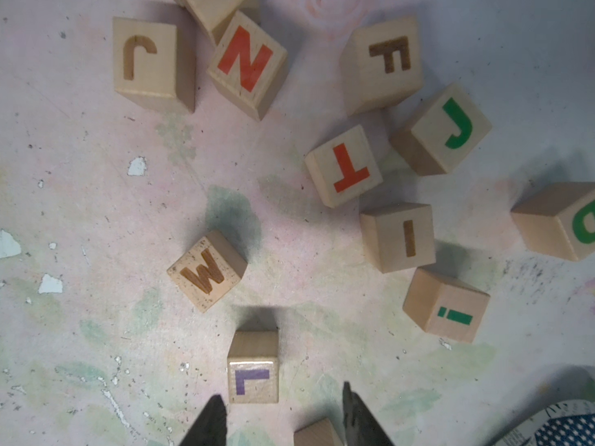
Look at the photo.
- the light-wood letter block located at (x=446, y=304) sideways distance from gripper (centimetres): 9 right
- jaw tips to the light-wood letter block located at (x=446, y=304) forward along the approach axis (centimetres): 6
